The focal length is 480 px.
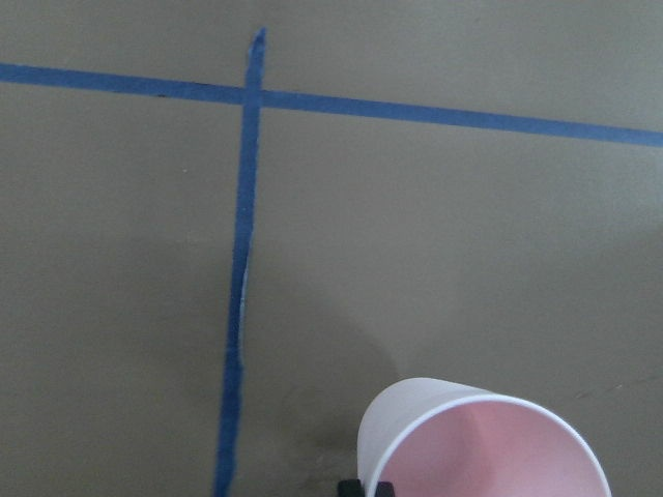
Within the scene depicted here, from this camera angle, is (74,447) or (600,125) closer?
(74,447)

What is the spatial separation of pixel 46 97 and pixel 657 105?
1.206ft

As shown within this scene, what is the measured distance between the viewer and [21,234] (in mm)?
236

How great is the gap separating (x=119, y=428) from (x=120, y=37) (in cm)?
20.2

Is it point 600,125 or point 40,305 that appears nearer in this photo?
point 40,305

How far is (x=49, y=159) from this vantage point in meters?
0.24

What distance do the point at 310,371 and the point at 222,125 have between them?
140mm

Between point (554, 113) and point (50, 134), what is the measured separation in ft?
0.95

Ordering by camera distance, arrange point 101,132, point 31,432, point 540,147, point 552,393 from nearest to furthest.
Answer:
point 31,432 → point 101,132 → point 552,393 → point 540,147

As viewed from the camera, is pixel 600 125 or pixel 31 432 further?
pixel 600 125

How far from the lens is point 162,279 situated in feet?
0.81

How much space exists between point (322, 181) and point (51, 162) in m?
0.14

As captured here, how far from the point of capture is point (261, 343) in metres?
0.25

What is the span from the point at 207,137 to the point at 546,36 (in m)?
0.22

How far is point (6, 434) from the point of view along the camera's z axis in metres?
0.22

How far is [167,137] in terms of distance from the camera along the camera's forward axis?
0.837ft

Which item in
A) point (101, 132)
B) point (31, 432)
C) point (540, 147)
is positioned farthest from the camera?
point (540, 147)

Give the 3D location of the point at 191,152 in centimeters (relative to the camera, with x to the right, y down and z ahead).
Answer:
(-7.5, -5.2, 25.6)

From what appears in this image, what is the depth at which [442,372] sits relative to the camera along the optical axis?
0.27 m

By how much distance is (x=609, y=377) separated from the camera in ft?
0.92

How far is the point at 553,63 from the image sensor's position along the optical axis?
0.30m

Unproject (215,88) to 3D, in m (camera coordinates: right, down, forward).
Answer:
(-0.063, -0.089, 0.263)

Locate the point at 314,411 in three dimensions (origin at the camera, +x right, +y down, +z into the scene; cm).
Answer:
(-0.9, 8.3, 25.0)
